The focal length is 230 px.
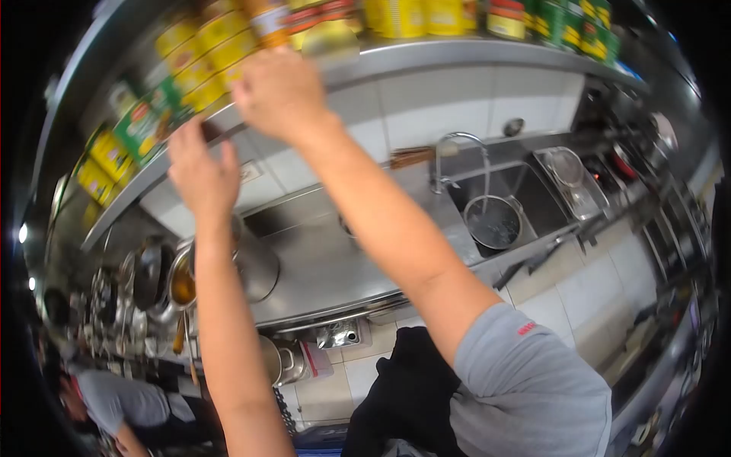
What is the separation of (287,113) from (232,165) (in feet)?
0.396

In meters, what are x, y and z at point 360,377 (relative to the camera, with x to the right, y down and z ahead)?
(-0.067, 0.880, 1.243)

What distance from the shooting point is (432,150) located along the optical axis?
75.0cm

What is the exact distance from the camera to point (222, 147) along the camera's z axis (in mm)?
271

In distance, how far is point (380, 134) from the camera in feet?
2.313

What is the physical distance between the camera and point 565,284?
3.895 ft

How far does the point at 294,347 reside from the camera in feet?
3.635

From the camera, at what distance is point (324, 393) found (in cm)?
121.4

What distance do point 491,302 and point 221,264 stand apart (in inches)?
12.61

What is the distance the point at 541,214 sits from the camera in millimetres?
1843

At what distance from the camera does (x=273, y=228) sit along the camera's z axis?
3.496ft

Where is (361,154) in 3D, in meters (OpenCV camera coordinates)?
(-0.010, -0.089, 0.251)

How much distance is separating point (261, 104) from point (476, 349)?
0.342m

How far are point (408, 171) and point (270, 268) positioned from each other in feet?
2.022

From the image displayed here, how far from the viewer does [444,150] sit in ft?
2.363

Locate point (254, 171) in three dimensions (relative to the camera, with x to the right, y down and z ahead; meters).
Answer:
(-0.387, -0.209, 0.684)
